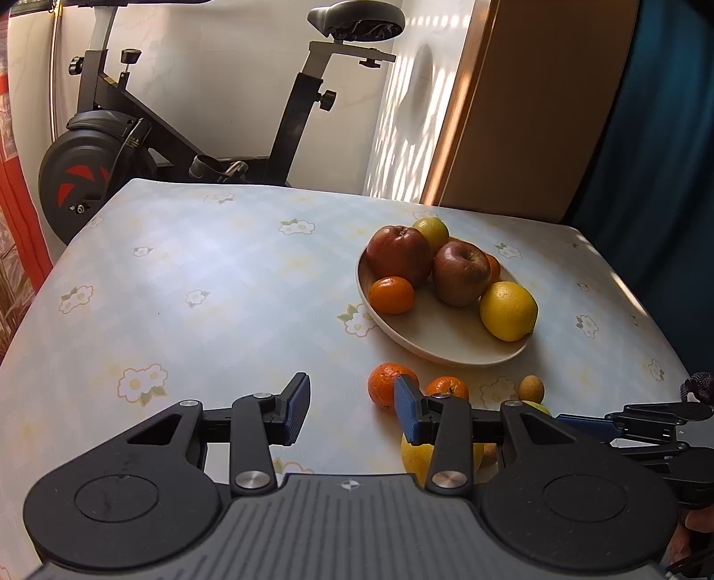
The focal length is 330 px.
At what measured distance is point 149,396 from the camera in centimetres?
21.2

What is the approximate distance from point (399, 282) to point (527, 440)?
0.240m

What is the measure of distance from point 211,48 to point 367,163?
0.672 m

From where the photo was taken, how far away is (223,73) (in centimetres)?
81.6

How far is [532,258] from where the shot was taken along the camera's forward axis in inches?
18.24

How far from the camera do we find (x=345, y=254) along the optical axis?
38.3 cm

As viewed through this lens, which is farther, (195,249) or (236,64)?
(236,64)

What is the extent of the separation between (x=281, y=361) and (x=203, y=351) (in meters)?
0.067

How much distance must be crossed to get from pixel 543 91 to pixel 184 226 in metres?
0.587

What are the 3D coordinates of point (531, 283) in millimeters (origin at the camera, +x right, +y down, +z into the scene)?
(237, -10, 412)

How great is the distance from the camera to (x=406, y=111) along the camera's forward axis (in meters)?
0.735

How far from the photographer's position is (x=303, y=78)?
2.115 feet

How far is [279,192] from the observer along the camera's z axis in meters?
0.475

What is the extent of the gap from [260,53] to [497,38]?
2.427 feet

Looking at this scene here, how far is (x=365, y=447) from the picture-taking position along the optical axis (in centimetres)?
22.1

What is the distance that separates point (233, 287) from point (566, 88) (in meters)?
0.606

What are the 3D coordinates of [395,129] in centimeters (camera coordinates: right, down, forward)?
(10.4, -43.2, 82.3)

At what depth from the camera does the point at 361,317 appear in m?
0.313

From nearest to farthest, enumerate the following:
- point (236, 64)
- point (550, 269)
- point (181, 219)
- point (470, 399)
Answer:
point (470, 399), point (181, 219), point (550, 269), point (236, 64)

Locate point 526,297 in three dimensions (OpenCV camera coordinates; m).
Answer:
(0.161, 0.006, 0.291)

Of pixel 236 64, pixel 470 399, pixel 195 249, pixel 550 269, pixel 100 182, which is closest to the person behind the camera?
pixel 470 399

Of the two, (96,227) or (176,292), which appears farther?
(96,227)
